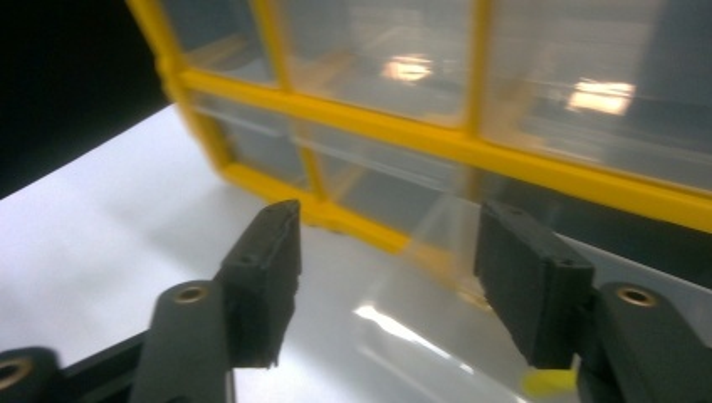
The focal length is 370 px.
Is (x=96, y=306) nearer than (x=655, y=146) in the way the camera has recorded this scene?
No

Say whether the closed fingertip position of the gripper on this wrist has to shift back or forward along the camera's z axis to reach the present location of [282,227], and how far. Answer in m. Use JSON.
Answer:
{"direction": "back", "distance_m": 0.025}

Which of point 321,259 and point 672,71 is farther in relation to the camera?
point 321,259

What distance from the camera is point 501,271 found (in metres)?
0.093

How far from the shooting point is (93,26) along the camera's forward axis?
1.410 ft

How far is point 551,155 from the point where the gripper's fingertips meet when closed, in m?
0.084

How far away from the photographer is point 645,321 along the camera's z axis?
0.205 feet

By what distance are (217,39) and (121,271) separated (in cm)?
20.8

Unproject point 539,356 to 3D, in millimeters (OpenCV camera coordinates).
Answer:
(40, 34, 79)

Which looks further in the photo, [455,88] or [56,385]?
[455,88]

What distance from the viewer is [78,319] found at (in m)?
0.278

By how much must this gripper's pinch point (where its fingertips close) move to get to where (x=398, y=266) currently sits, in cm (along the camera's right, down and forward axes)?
(0.8, 1.9, 3.2)

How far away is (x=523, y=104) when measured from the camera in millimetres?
145

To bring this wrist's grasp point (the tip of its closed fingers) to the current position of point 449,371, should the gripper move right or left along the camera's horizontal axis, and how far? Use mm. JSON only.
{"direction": "right", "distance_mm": 20}

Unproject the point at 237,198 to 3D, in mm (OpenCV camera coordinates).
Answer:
(-114, -2, 352)

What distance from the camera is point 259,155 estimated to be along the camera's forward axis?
0.321 meters

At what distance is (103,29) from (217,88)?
0.958 ft

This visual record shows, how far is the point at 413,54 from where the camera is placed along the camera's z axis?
0.166m

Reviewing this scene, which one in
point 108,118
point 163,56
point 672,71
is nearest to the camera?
point 672,71

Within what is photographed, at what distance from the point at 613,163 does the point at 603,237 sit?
1.45 inches

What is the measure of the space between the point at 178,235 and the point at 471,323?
0.839ft

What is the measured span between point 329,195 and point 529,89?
6.89 inches

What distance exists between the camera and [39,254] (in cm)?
33.9

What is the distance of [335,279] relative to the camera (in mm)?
269

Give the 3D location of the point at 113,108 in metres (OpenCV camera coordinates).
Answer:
(-0.319, -0.123, 0.478)

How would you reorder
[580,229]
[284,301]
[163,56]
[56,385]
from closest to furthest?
1. [56,385]
2. [284,301]
3. [580,229]
4. [163,56]

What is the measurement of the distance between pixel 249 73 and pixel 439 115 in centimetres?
14.0
